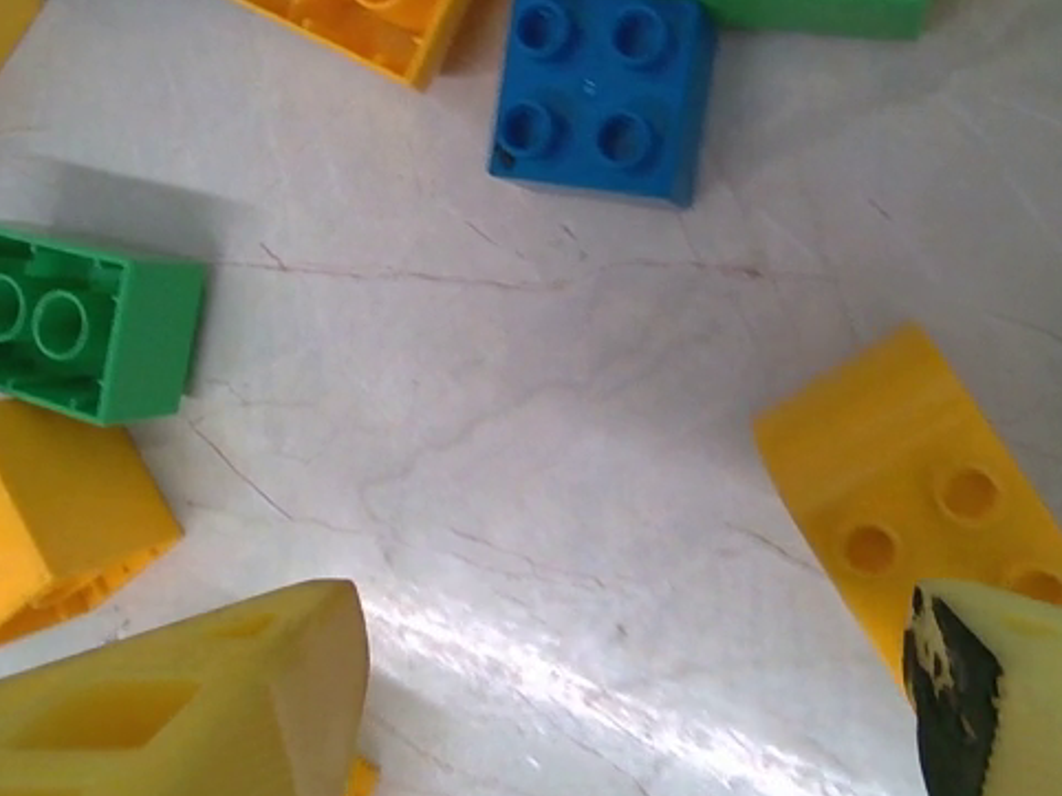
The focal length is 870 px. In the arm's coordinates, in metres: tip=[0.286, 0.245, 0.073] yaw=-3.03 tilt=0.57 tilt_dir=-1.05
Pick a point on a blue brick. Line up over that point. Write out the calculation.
Blue brick: pixel (598, 98)
Going straight down, the gripper lands at: (719, 518)
Offset right in the picture ~ -0.015 m
Offset up in the picture ~ 0.070 m
Picture right, in the arm's axes = (cos(yaw), sin(yaw)) = (cos(-3.03), sin(-3.03)) = (-0.994, -0.111)
Picture up, in the arm's axes = (-sin(yaw), cos(yaw)) = (0.111, -0.994)
Move = offset right * picture right + offset up * picture up = -0.015 * (-0.994, -0.111) + 0.070 * (0.111, -0.994) = (0.023, -0.068) m
Target = tip + move = (0.286, 0.245) + (0.023, -0.068) = (0.309, 0.177) m
Distance to move = sqrt(0.023**2 + (-0.068)**2) = 0.072 m
Lined up to begin with (within 0.02 m)? 0.072 >= 0.02, so no
